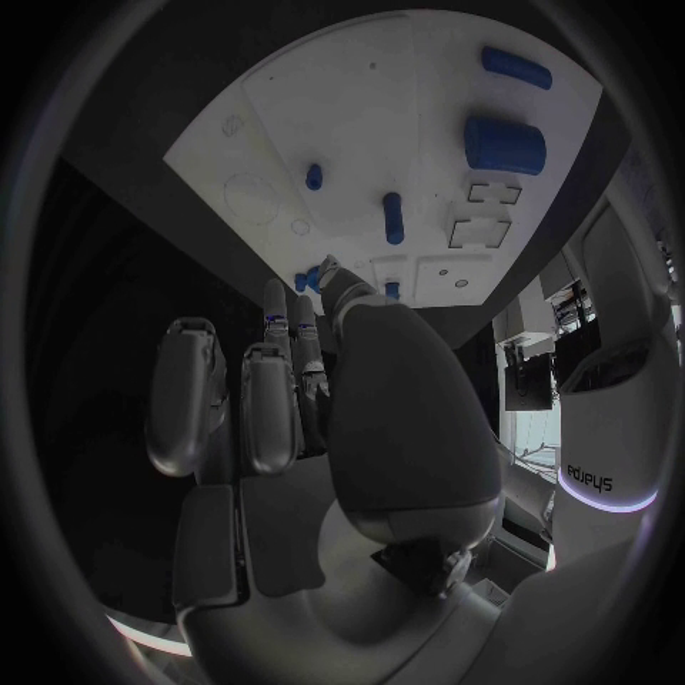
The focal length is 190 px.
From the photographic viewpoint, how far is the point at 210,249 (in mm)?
243

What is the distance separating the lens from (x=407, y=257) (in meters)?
0.247

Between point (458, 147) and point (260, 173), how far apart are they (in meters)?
0.177

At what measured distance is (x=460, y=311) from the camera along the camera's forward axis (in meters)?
0.398

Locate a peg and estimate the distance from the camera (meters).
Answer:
[393,214], 0.148 meters

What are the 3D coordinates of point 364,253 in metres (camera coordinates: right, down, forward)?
(0.036, -0.094, 0.248)

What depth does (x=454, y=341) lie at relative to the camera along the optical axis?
62.0 centimetres

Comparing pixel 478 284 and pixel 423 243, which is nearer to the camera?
pixel 423 243

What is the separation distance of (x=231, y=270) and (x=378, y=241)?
0.809ft

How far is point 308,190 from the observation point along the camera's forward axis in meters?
0.154

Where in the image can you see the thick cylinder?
[503, 143]

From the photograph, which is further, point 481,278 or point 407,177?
point 481,278

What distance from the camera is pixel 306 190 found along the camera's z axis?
155mm

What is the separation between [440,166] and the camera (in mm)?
129

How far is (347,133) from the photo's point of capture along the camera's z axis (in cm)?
10.7

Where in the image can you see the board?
[286,100]

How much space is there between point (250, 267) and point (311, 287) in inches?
4.23

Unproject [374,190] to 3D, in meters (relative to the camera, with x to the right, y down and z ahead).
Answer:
(0.033, -0.107, 0.150)

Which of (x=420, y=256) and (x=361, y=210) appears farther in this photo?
(x=420, y=256)

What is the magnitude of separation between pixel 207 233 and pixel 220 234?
2.0cm
